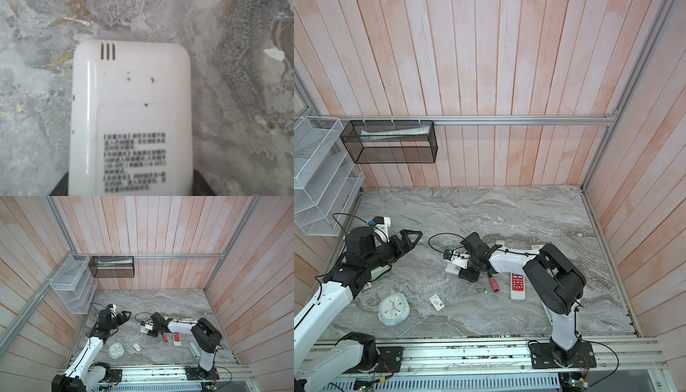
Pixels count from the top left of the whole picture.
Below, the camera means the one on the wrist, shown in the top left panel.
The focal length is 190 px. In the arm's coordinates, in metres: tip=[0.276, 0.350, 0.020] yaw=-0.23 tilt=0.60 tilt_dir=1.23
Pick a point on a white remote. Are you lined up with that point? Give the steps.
White remote: pixel (129, 87)
Where the gripper would land, going straight down: (127, 182)
Gap right in the picture ≈ -0.001 m
Gap up in the picture ≈ 0.042 m
Picture right, in the arm's axes = (cos(yaw), sin(yaw)) = (cos(-0.23), sin(-0.23)) = (0.974, -0.228)
Picture up, in the arm's axes = (-sin(yaw), cos(yaw)) = (0.228, 0.974)
Move = gap right × picture right + gap up × picture up = -0.001 × (0.974, -0.228) + 0.042 × (0.228, 0.974) = (0.009, 0.041) m
Target = tip + move = (0.276, 0.350) + (0.009, 0.041) = (0.285, 0.391) m
Distance to move = √(0.009² + 0.041²) = 0.042 m
Lined up (within 0.02 m)? 0.042 ≥ 0.02, so no
